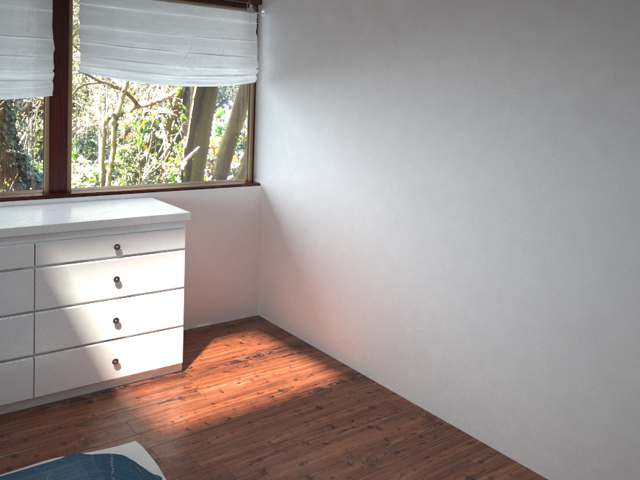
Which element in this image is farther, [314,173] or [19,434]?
[314,173]

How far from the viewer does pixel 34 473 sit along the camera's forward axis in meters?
2.19

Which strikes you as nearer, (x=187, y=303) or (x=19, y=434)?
(x=19, y=434)

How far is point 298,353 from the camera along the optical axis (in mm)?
3966

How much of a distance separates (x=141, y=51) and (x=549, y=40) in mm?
2396

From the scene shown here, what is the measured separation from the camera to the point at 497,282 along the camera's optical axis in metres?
2.86

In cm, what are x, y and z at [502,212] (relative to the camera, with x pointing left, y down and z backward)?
(-79, -12, -278)

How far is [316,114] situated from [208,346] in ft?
5.08

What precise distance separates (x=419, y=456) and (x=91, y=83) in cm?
268

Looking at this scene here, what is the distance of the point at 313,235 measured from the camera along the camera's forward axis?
13.0ft

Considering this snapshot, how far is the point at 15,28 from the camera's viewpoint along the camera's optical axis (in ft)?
11.0

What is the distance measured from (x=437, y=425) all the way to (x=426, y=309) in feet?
1.74

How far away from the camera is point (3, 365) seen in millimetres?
3095

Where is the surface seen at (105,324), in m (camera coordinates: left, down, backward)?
(1.07, 0.41, -3.34)

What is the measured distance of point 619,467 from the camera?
2507 mm

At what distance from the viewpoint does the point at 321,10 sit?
3.66 meters

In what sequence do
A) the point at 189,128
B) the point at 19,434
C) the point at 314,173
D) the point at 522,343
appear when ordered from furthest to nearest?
the point at 189,128, the point at 314,173, the point at 19,434, the point at 522,343

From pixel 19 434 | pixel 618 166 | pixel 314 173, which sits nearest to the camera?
pixel 618 166

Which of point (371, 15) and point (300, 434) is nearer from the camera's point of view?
point (300, 434)

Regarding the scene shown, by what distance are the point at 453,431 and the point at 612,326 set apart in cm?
100

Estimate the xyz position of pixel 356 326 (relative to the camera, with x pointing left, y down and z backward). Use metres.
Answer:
(-0.20, 0.47, -3.71)

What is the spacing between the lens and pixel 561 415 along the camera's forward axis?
2.68 meters

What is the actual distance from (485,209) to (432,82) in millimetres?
669
